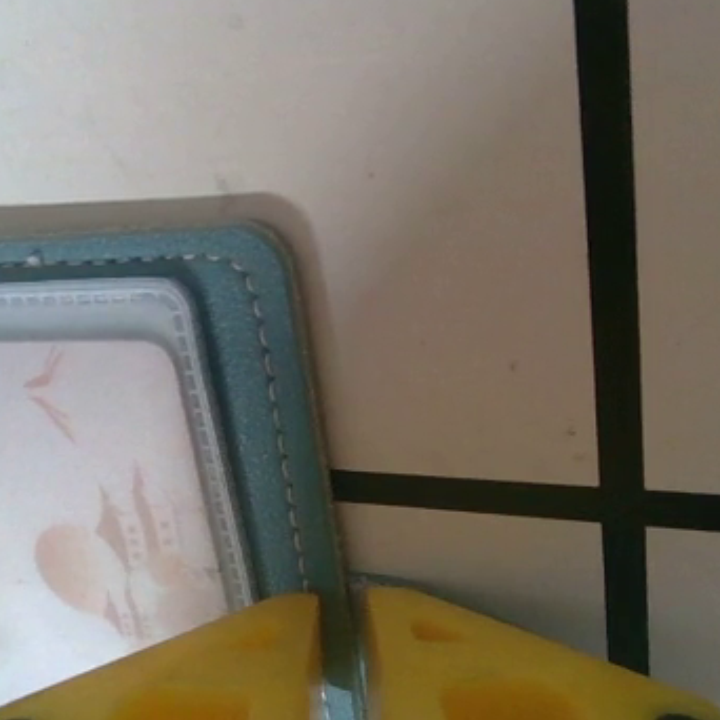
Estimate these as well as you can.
(1) is it lined up with the card located at [15, 478] within 5.1 centimeters or not
Reply YES or NO.
Solution: YES
(2) From the fingertips, how far forward (along the gripper axis) is the card located at [15, 478]? Tell me briefly.
Solution: 1.1 centimeters.
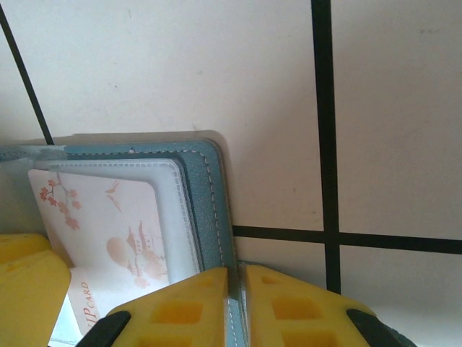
(3) is it lined up with the card holder located at [198, 158] within 3 centimeters or not
Reply YES or NO.
Solution: NO
(4) From the fingertips, how far forward (along the gripper axis) is the card holder located at [198, 158]? Tell me briefly.
Solution: 0.7 centimeters.
